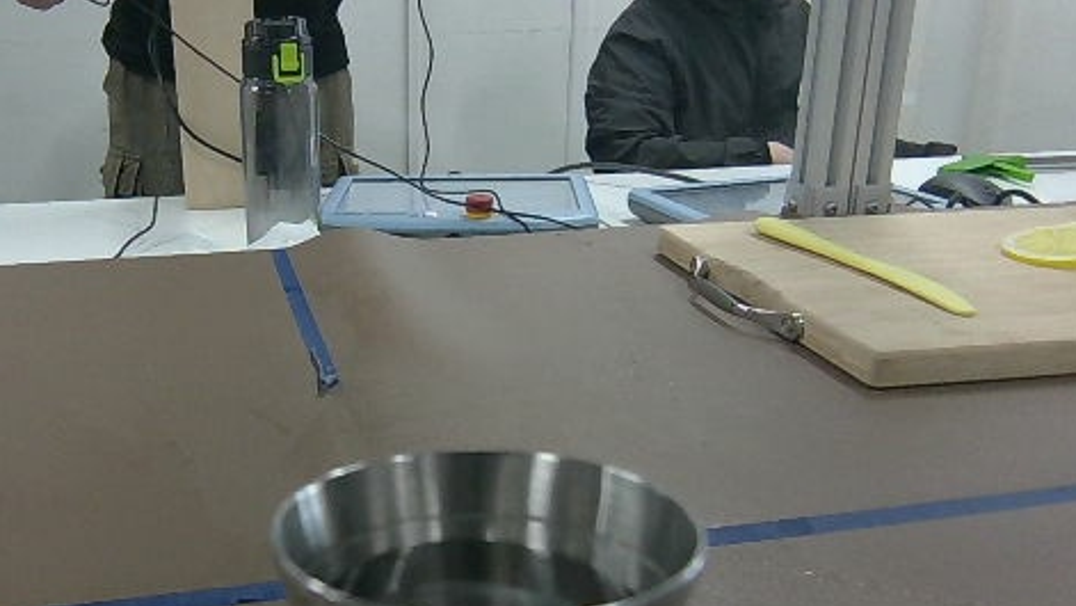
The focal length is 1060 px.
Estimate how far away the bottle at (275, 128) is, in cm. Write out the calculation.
Physical size ≈ 6.4 cm
Edge pixels: (243, 130), (316, 127)
Size in pixels = √((316 − 243)² + (130 − 127)²) = 73 px
Depth = focal length × physical size / size in pixels = 1060 × 6.4 / 73 = 92.9 cm
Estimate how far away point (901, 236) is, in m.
0.645
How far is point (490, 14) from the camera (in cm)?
260.2
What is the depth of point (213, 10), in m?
1.225
